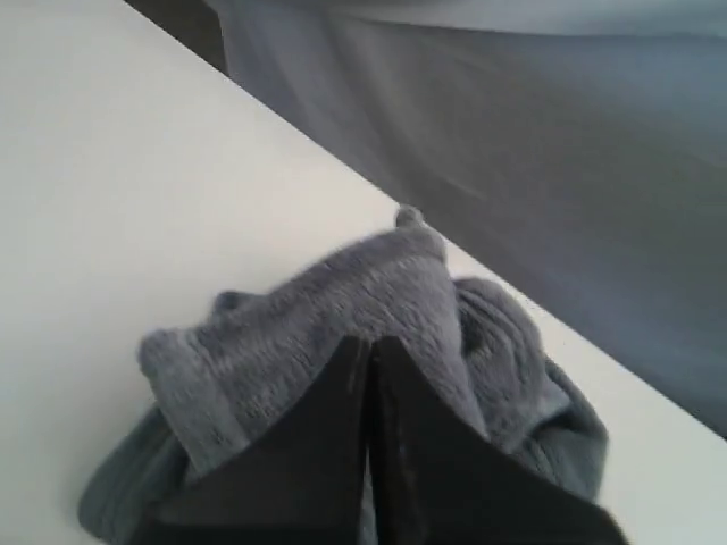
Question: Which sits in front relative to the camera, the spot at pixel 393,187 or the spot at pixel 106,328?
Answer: the spot at pixel 106,328

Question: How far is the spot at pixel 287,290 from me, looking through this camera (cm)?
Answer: about 22.1 centimeters

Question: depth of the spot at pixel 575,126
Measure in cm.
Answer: about 78.6 centimeters

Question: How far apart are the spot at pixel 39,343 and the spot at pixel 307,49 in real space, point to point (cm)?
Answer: about 84.4 centimeters

